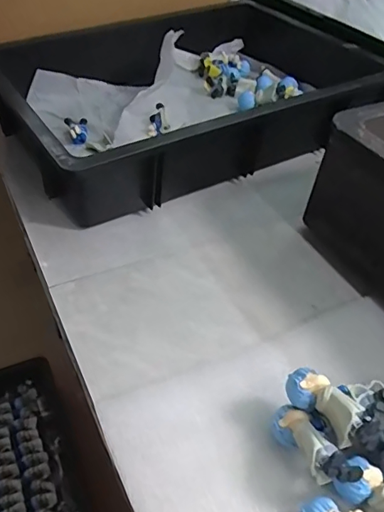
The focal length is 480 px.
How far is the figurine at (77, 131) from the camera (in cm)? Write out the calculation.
Endpoints: (81, 118), (80, 145)
True size ≈ 3.4 cm
Size in pixels = √((81 − 80)² + (145 − 118)²) = 27 px
Distance from the camera = focal length × true size / size in pixels = 480 × 3.4 / 27 = 60.4 cm
